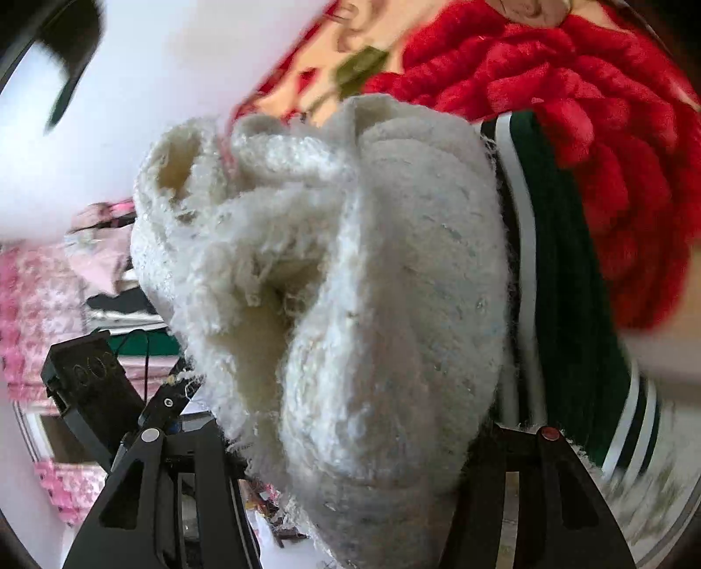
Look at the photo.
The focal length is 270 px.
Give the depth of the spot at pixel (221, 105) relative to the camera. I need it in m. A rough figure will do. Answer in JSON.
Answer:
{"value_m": 0.61}
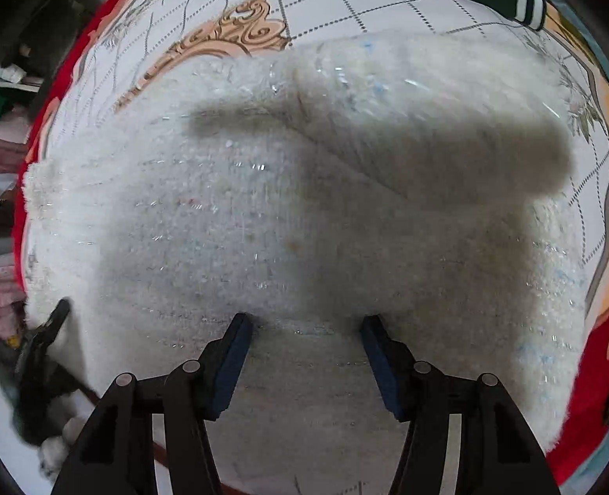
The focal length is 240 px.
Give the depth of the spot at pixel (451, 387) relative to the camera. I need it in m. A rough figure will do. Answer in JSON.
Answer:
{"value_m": 0.06}
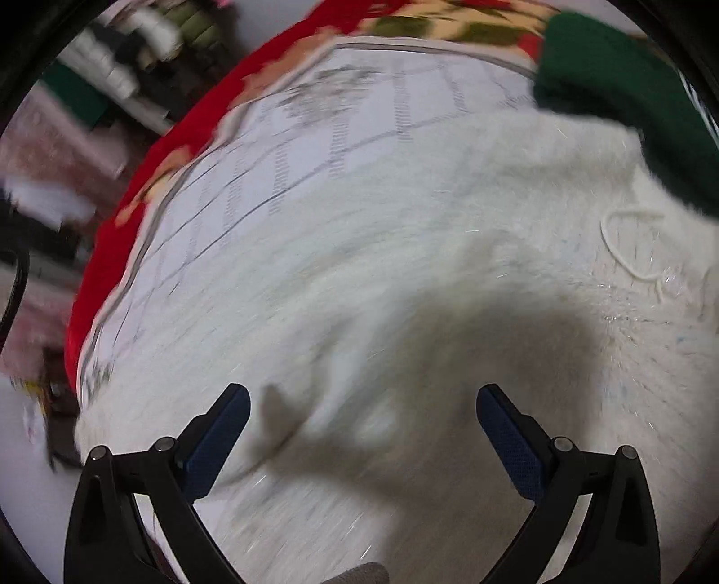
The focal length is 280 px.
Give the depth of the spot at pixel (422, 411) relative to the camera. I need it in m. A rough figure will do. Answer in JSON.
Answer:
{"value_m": 0.14}
